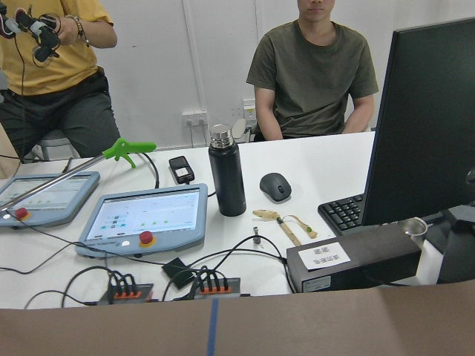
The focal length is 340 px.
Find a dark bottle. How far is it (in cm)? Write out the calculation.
Location: (225, 159)
Opposite edges: (212, 172), (240, 168)
Apparent span = sqrt((240 - 212)^2 + (172 - 168)^2) = 28 px
True span ≈ 6.4 cm
Distance = focal length * true span / apparent span = 340 * 6.4 / 28 = 77.7 cm
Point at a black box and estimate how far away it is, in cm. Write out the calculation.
Location: (384, 256)
Opposite edges: (291, 277), (417, 246)
Apparent span = sqrt((417 - 291)^2 + (277 - 246)^2) = 130 px
True span ≈ 23.2 cm
Distance = focal length * true span / apparent span = 340 * 23.2 / 130 = 60.7 cm
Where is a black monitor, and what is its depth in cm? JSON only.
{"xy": [421, 173], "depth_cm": 52.9}
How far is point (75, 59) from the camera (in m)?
1.416
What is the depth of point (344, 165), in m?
0.977
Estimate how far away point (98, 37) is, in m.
1.331
